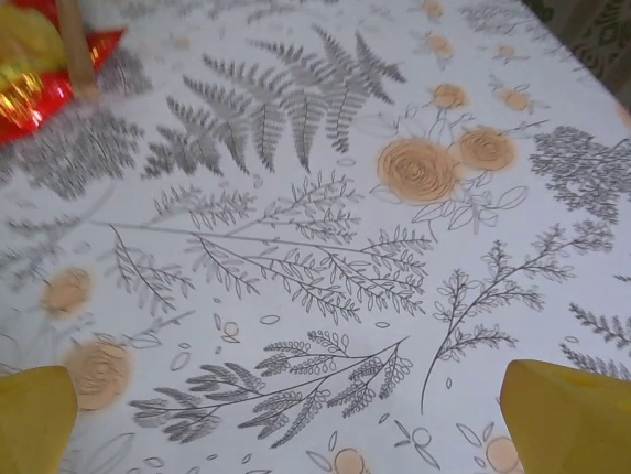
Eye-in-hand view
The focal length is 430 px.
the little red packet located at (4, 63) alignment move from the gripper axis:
Left by 5.6 in, up by 2.1 in.
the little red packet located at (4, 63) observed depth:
8.6 in.
